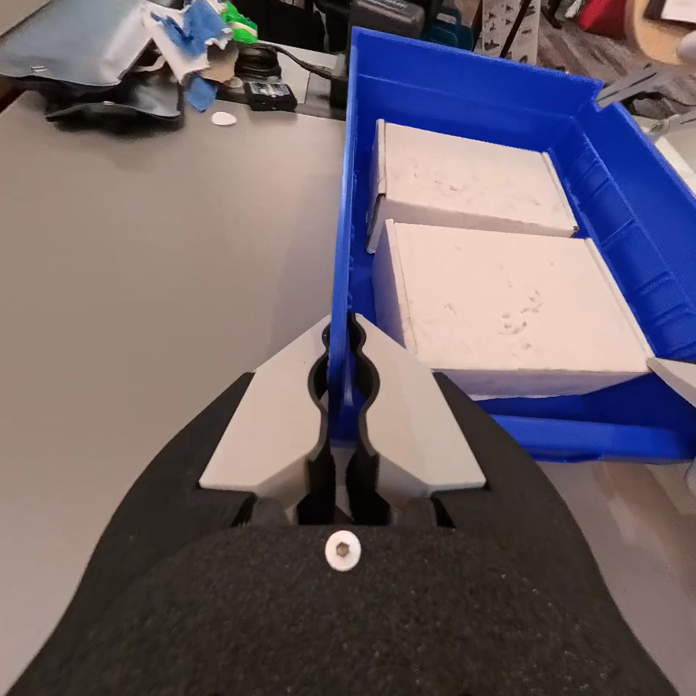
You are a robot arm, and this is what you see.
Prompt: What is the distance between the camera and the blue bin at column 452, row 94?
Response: 0.250 metres

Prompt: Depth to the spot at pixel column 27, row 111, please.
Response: 0.278 metres

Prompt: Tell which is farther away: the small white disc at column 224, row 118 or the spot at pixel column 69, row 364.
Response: The small white disc at column 224, row 118

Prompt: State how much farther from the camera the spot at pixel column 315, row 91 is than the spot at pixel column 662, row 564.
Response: 0.203 metres

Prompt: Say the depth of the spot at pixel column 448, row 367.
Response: 0.151 metres

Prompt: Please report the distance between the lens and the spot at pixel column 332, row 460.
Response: 0.173 metres

